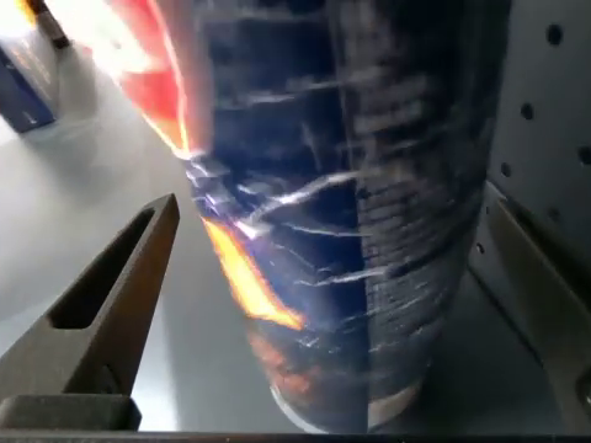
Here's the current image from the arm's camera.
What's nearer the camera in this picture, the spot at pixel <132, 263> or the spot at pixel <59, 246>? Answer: The spot at pixel <132, 263>
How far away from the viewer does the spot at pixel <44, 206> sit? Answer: 289 mm
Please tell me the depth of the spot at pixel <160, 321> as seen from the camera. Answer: 224 mm
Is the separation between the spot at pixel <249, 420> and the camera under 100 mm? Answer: No
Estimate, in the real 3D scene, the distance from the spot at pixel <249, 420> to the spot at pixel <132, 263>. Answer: 118 mm
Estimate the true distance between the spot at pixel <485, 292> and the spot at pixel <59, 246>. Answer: 257 mm
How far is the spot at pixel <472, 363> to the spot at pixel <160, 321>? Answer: 160 mm
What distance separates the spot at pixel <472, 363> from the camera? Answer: 176 mm
